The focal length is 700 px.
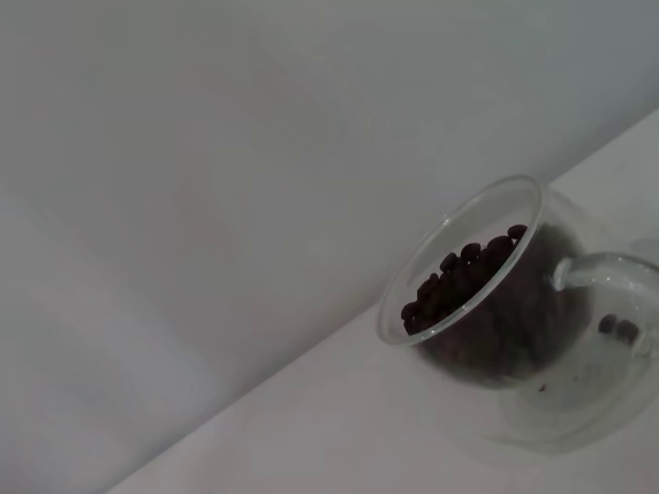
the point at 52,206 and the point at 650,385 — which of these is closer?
the point at 650,385

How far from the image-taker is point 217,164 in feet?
1.632

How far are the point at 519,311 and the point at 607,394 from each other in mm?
64

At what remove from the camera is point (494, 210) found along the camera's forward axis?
0.314m

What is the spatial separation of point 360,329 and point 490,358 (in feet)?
0.889

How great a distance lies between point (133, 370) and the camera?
25.05 inches

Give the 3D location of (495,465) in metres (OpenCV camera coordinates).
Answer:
(0.073, 0.096, 0.306)

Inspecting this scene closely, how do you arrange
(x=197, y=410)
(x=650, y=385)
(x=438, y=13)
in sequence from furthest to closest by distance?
1. (x=197, y=410)
2. (x=438, y=13)
3. (x=650, y=385)

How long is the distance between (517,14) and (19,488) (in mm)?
707

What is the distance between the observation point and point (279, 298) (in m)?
0.561

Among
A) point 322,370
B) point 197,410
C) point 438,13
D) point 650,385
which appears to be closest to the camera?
point 650,385

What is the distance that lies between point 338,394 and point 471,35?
0.816ft

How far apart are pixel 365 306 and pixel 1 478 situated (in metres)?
0.490

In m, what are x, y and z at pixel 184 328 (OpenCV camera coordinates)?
(-0.123, 0.070, 0.597)

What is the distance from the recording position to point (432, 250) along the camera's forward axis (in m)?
0.325

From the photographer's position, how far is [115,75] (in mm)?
470

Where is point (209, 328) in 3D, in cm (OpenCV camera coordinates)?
(-10.2, 6.9, 59.2)

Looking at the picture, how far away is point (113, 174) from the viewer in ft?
1.696

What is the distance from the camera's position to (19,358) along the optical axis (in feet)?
2.135

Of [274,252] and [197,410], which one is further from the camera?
[197,410]

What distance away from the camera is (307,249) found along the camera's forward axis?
0.529m

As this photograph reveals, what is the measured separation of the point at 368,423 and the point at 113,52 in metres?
0.289

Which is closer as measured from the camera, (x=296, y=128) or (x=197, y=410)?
(x=296, y=128)
